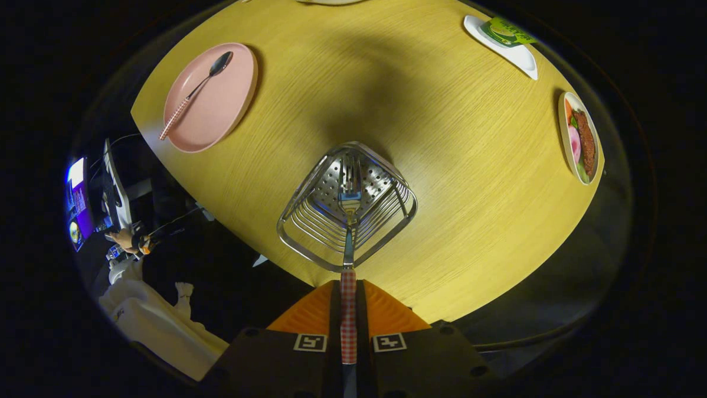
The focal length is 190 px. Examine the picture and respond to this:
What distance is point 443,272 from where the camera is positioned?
25.8 centimetres

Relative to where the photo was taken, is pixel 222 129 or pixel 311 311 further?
pixel 222 129

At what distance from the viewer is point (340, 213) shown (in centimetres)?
22.7

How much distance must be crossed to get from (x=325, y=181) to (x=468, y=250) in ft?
0.748

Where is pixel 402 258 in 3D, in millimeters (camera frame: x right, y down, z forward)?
(68, 95, 252)

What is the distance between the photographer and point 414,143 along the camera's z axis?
194 mm

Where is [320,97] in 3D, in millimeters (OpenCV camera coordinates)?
(-36, -130, 184)

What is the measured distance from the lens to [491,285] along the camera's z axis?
269mm

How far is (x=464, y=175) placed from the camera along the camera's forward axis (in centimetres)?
19.9

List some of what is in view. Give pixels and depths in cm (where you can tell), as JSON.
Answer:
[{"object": "lit screen", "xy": [77, 195]}, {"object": "pink plate", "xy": [228, 116], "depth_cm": 19.3}, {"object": "tabletop", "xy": [452, 166], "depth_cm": 19.7}, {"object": "fork", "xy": [348, 225]}, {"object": "wire cutlery holder", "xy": [298, 216]}, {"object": "white tray", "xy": [519, 56]}]

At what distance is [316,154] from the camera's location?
211 millimetres

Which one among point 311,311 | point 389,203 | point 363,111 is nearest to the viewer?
point 311,311

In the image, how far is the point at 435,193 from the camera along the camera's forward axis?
0.212 m

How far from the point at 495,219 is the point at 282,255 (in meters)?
0.321

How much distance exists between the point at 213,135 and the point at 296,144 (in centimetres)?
13.2

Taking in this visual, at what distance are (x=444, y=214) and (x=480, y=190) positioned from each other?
2.33 inches

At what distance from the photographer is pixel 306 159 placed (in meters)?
0.214

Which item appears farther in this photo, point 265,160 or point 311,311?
point 265,160
